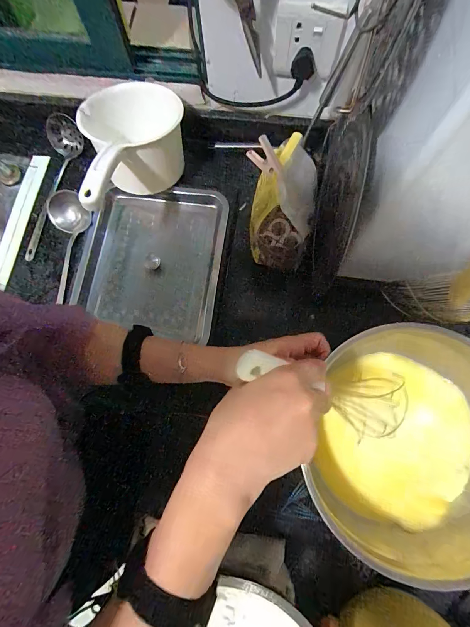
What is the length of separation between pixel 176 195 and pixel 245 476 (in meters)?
0.492

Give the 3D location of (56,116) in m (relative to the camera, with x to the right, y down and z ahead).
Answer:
(-0.334, -0.368, 0.575)

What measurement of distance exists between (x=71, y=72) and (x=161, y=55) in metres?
0.162

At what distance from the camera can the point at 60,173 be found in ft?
2.039

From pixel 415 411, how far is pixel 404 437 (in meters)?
0.037

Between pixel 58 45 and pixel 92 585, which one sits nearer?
pixel 92 585

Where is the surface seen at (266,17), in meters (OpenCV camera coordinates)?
(0.042, -0.396, 0.410)

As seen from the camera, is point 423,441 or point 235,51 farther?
point 235,51

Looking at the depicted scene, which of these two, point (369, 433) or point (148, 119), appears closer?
point (369, 433)

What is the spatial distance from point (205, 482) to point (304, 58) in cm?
54.2

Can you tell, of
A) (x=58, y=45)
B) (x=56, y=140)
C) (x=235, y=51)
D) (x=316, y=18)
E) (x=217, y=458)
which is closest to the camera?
(x=217, y=458)

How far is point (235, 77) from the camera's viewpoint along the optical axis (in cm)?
48.9

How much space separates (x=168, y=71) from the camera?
1.760ft

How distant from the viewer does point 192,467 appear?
21.4cm

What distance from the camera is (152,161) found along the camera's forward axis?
0.490 metres

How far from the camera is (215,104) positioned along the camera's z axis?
21.11 inches

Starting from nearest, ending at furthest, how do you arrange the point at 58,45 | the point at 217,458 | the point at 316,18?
the point at 217,458 → the point at 316,18 → the point at 58,45

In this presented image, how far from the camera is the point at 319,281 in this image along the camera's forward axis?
494mm

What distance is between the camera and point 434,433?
1.277 ft

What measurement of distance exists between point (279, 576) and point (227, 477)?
0.315m

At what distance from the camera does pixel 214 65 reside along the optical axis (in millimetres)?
478

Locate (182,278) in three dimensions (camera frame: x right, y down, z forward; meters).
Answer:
(-0.095, -0.064, 0.557)

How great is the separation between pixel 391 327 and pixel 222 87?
1.524ft
